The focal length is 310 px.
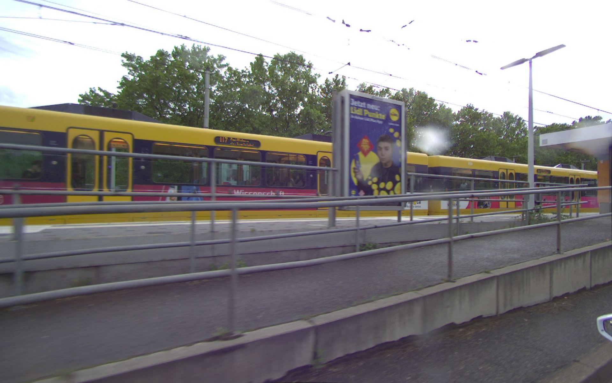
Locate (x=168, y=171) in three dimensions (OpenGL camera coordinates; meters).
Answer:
(-3.98, 0.61, -8.96)

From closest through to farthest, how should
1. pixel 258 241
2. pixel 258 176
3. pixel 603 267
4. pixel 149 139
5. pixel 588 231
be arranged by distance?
1. pixel 258 241
2. pixel 603 267
3. pixel 588 231
4. pixel 149 139
5. pixel 258 176

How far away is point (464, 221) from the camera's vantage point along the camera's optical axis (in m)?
6.39

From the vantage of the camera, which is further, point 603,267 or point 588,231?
point 588,231

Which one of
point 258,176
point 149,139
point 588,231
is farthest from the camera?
point 258,176

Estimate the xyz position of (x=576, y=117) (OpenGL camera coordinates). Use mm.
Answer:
(51144, 14049, -59918)

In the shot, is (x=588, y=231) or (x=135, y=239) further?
(x=588, y=231)

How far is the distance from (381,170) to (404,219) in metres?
1.67

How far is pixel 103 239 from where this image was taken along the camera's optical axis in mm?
3301

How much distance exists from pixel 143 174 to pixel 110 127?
1.40m

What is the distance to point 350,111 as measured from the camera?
200 inches

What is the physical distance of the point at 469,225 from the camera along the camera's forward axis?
6472 millimetres

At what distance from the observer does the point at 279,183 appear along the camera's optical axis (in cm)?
1062

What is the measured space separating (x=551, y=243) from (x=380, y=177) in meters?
2.74

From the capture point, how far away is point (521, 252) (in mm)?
4501

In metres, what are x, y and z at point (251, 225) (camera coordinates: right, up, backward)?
(-0.75, -0.41, -4.15)

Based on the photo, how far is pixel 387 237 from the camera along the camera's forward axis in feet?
17.5

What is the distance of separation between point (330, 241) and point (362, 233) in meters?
0.62

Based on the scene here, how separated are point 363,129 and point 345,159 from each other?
626 millimetres

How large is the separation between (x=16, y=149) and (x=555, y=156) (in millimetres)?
65545

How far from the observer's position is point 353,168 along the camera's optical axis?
5.06 m

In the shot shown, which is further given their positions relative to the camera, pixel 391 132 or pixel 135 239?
pixel 391 132

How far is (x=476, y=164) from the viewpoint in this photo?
626 inches
